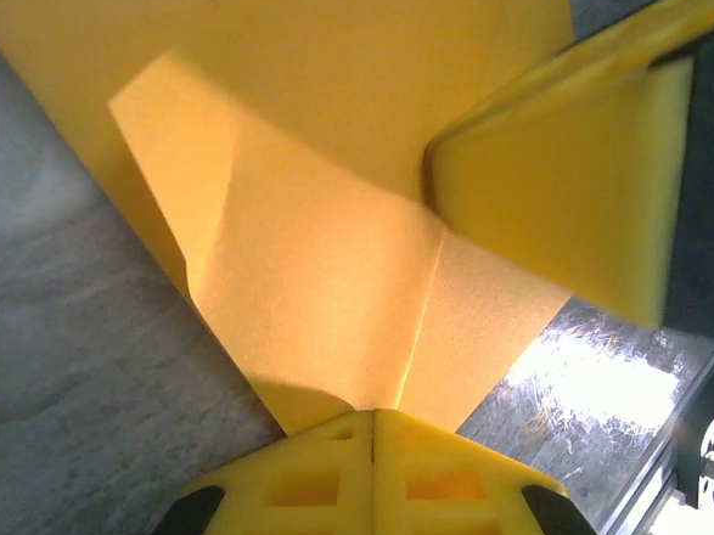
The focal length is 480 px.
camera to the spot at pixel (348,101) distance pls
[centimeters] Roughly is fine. 7
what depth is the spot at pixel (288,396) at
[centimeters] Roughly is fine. 8
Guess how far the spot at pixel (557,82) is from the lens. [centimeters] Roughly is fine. 7
